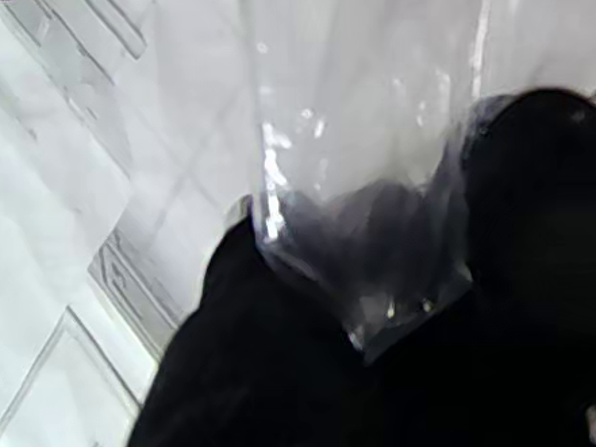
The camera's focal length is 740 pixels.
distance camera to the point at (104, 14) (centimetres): 67.4
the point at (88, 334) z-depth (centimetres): 72.4
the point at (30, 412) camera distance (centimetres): 78.3
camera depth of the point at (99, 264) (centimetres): 70.7
